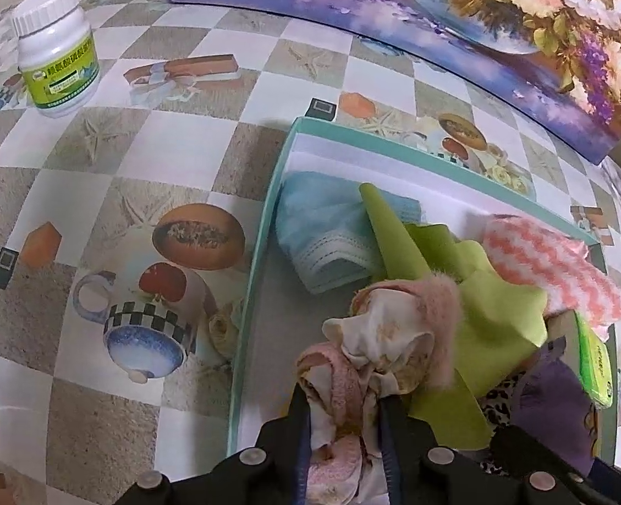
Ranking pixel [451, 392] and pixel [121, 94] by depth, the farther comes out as pixel [121, 94].
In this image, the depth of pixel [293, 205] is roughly 0.17 metres.
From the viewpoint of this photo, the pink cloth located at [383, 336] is 0.10 metres away.
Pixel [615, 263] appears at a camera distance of 0.28 metres.
